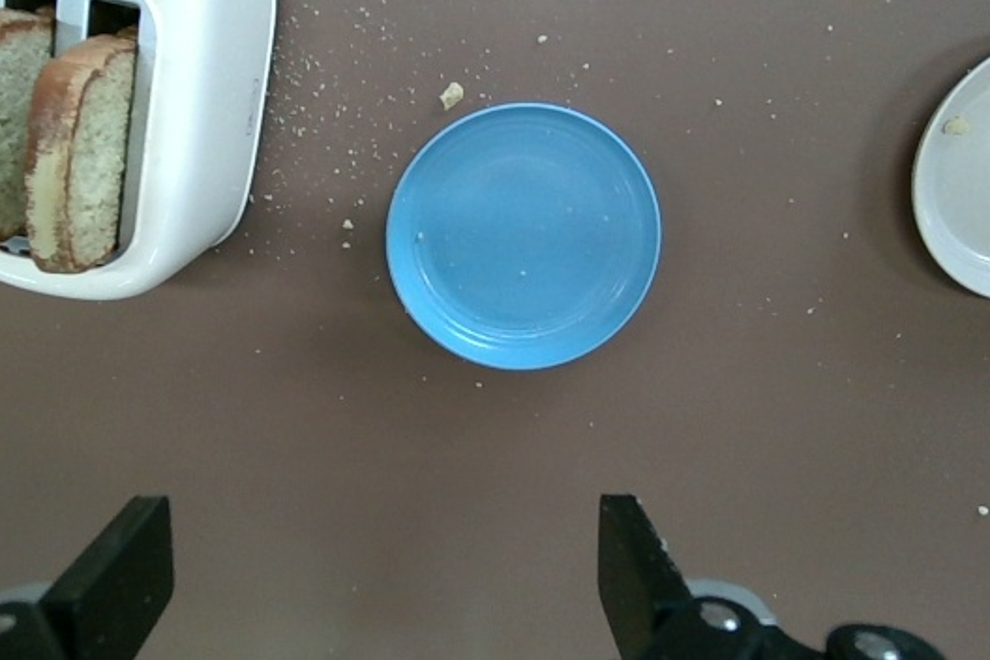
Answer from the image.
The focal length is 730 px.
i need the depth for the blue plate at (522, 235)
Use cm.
Looks like 54.1 centimetres.
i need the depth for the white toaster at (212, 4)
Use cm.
Looks like 37.3 centimetres.
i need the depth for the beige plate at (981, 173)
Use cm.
Looks like 52.6 centimetres.
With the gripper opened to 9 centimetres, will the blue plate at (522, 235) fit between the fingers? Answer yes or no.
No.
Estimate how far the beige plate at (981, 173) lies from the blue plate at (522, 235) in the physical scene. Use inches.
Looks like 13.3 inches.
